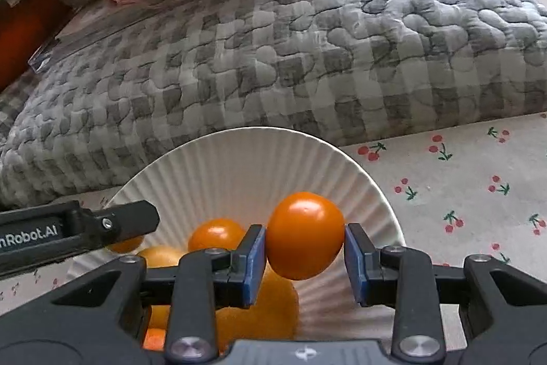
> Can I get the width of the orange tomato near 306,228 in millimetres?
28 millimetres
> Estimate the distance between the camera and the white ribbed plate. Measure in millimetres.
229 millimetres
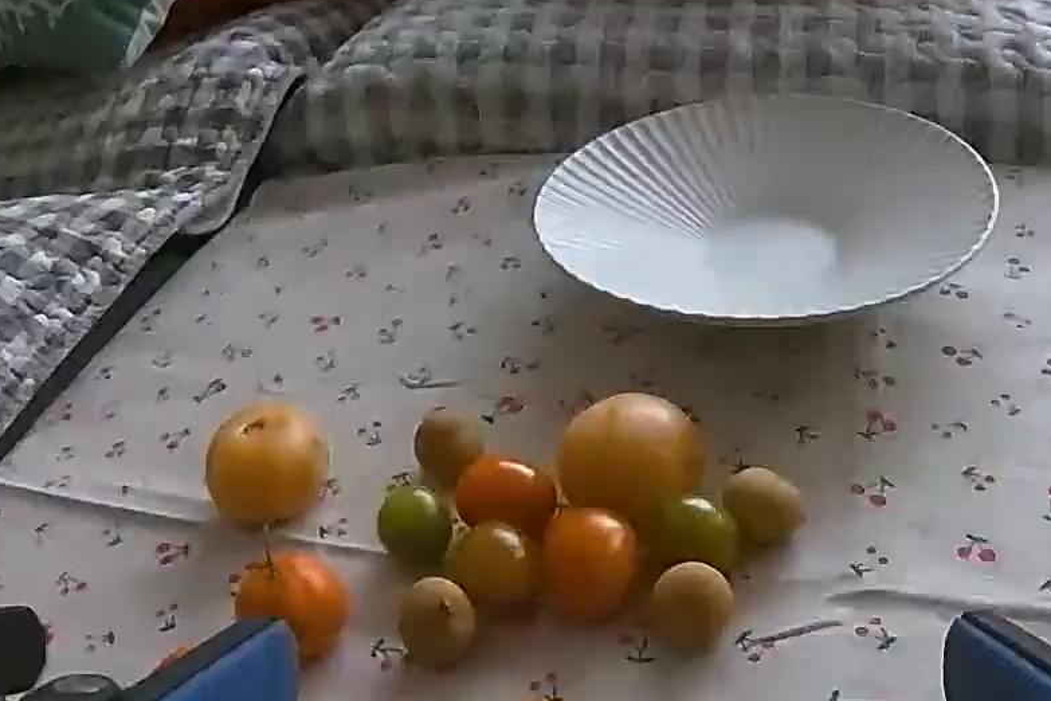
> Can I get the width of the small brown kiwi-like fruit near 691,600 in millimetres?
27 millimetres
> Estimate the distance between the camera and the white ribbed plate. Measure in millimetres.
504 millimetres
